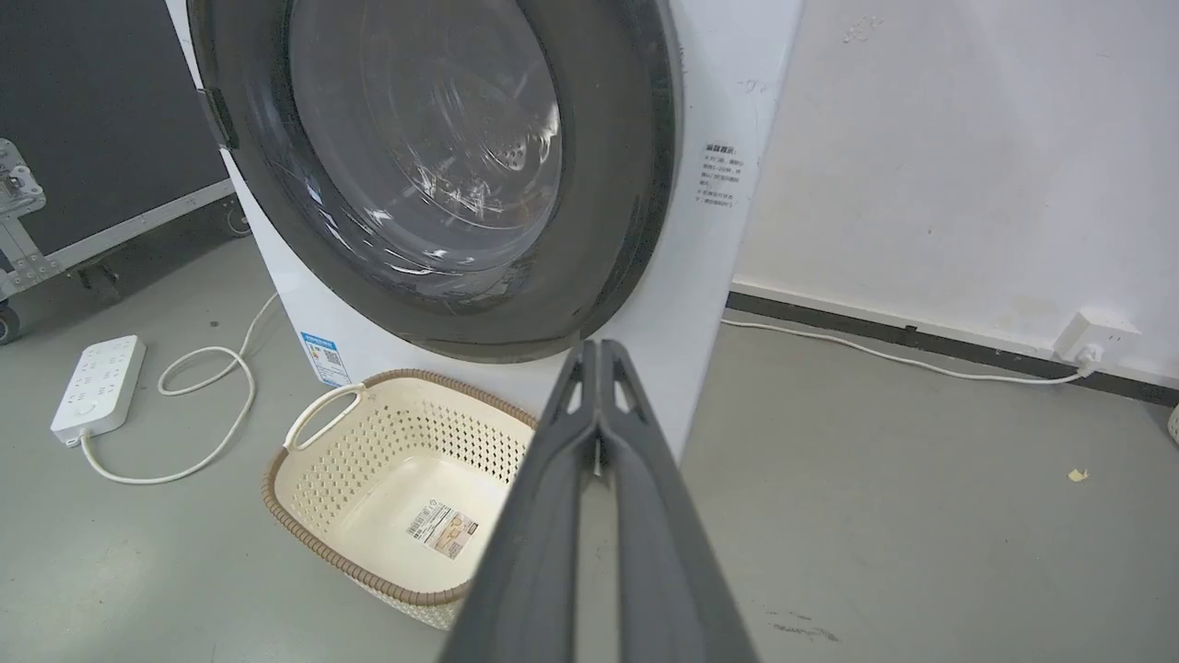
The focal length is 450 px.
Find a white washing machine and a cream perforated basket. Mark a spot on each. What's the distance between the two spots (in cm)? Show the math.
White washing machine: pixel (493, 150), depth ≈ 44.5 cm
Cream perforated basket: pixel (387, 491), depth ≈ 63.7 cm
Difference in the image plane ≈ 45.0 cm
Depth difference = 63.7 - 44.5 = 19.2 cm
Total distance = √(difference in the image plane² + depth difference²) = √(45.0² + 19.2²) = 48.9 cm
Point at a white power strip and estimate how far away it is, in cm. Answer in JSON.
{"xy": [96, 399], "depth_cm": 71.8}
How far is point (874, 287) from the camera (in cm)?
87.0
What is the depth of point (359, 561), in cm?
55.6
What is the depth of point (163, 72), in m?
0.909
